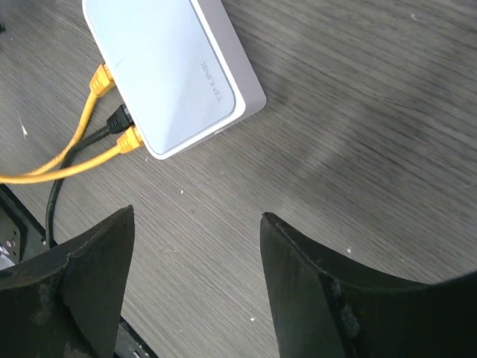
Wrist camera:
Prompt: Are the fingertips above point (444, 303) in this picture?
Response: Yes.

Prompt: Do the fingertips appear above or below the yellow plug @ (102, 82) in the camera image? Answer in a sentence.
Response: The fingertips appear below the yellow plug @ (102, 82) in the camera image.

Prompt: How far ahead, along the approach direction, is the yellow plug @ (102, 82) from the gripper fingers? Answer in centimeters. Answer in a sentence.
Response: In the pointing direction, the distance still to close between the jaws and the yellow plug @ (102, 82) is 9.3 centimetres.

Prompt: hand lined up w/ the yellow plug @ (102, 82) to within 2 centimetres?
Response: No

